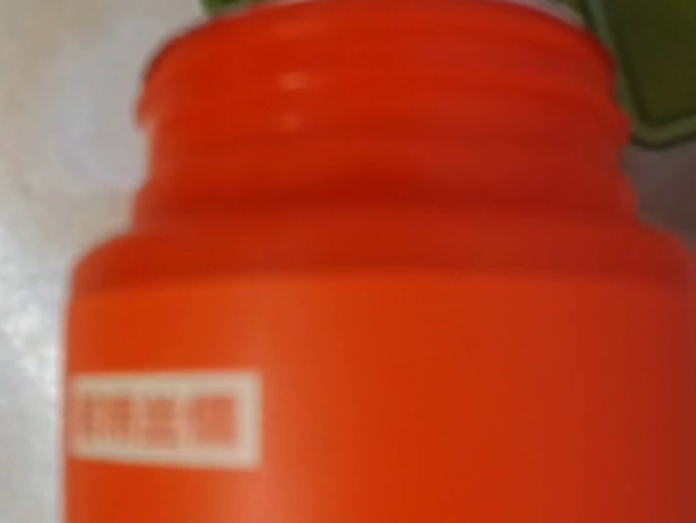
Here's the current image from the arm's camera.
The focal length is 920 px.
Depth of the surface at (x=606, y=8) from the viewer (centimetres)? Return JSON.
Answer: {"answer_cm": 10.8}
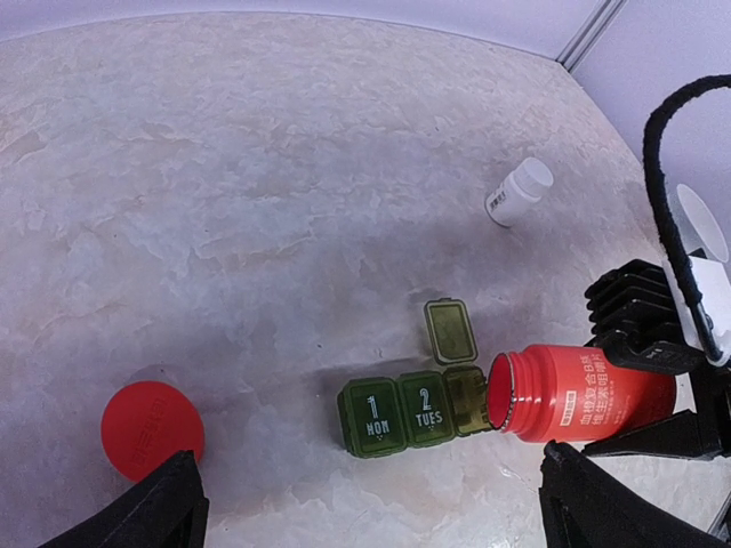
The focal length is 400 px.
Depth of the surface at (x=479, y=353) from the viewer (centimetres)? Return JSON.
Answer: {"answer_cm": 26.1}
